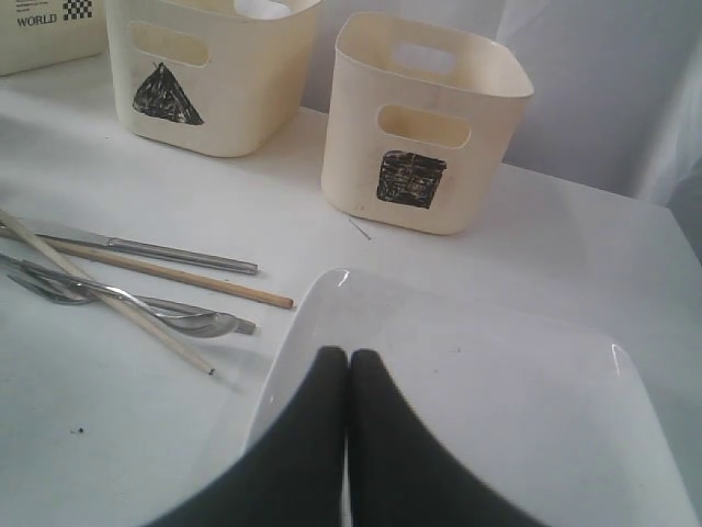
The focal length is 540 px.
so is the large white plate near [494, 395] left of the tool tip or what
No
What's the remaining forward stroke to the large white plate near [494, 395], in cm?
20.1
